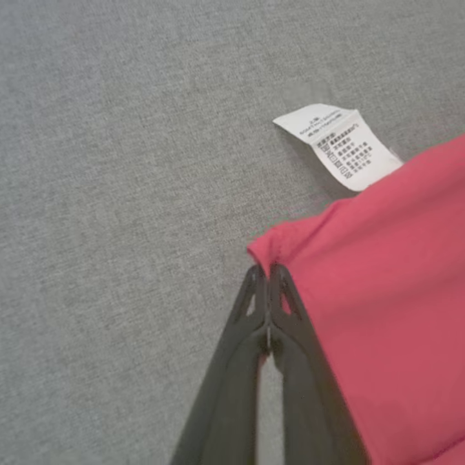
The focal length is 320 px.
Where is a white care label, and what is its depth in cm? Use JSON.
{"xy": [329, 126], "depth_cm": 15.0}
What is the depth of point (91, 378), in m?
0.129
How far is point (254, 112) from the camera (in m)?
0.154
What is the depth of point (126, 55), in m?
0.150
